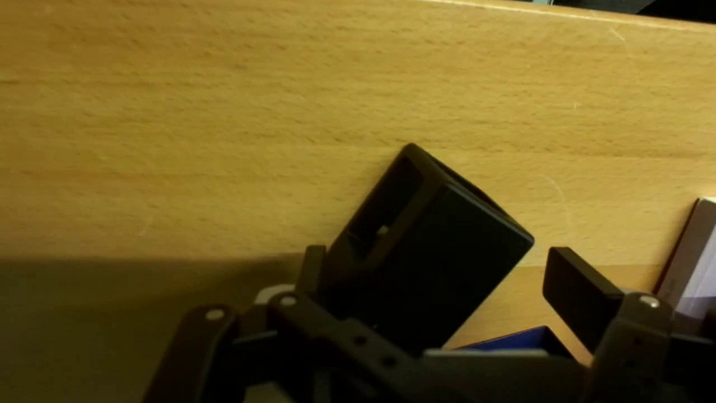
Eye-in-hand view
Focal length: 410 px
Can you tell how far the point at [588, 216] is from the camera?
around 20.0 centimetres

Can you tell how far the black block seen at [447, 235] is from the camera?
around 14.3 centimetres

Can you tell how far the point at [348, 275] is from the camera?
around 15.3 centimetres

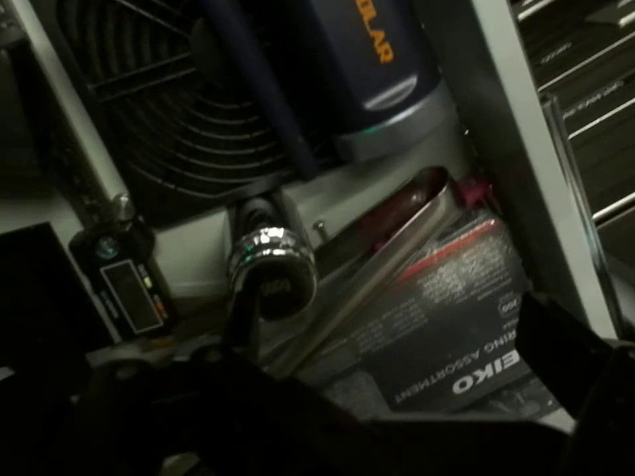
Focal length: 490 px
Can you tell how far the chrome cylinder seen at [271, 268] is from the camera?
around 18.4 centimetres

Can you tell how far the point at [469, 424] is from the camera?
around 9.6 centimetres

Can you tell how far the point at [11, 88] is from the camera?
around 16.3 centimetres

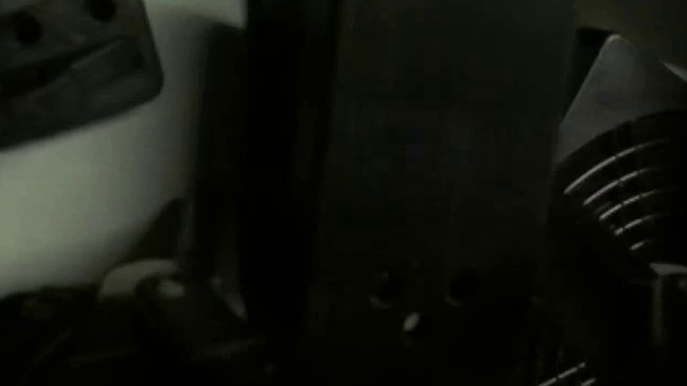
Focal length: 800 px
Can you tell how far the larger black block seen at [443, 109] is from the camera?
around 13.1 centimetres

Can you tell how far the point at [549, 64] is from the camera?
around 13.4 centimetres

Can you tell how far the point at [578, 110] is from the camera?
around 19.9 centimetres

